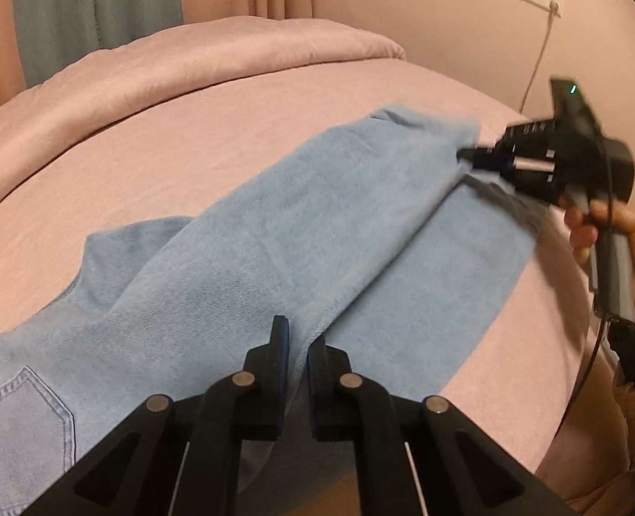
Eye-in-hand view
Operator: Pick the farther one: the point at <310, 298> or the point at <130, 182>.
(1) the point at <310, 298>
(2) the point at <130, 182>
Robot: (2)
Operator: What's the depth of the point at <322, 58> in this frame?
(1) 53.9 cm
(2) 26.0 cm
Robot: (1)
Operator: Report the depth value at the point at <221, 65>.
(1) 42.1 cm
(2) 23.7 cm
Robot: (1)
